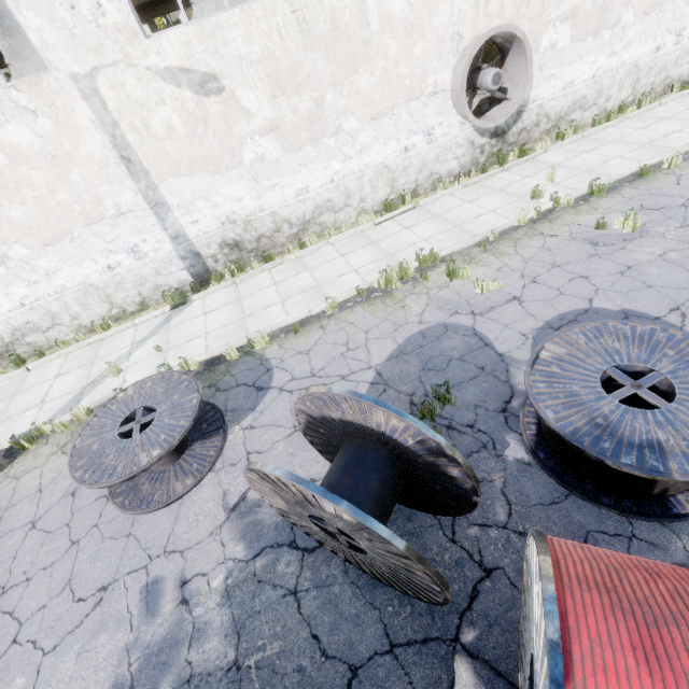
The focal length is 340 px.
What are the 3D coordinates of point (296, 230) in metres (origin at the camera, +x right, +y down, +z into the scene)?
(-1.45, -3.44, 10.45)

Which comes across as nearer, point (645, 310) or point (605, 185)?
point (645, 310)

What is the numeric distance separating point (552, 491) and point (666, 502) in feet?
3.30

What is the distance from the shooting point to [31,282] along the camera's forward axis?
891 centimetres

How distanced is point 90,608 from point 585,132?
643 inches

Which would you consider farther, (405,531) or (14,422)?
(14,422)

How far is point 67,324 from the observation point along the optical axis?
9.77 metres

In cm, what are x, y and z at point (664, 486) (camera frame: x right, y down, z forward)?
(318, 140, 342)

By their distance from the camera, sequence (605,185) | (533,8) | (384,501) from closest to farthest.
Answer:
(384,501) < (605,185) < (533,8)

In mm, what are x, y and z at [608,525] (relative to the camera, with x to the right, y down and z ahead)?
(2712, 1861, 3535)

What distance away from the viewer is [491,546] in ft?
12.0

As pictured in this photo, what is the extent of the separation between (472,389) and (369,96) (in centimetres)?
831

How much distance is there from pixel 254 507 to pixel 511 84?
41.6 ft

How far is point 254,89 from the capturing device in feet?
27.0

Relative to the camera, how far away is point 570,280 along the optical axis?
20.9 feet

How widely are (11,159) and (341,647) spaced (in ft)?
35.7

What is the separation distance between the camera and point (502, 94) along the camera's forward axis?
9.85 metres

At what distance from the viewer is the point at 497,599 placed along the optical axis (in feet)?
11.0

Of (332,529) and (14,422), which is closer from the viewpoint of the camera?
(332,529)

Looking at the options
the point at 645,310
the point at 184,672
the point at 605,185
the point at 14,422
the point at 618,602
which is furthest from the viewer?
the point at 605,185

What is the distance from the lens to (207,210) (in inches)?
367

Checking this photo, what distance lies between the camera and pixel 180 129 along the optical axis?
26.8ft

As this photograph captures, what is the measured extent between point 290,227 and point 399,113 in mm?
4372
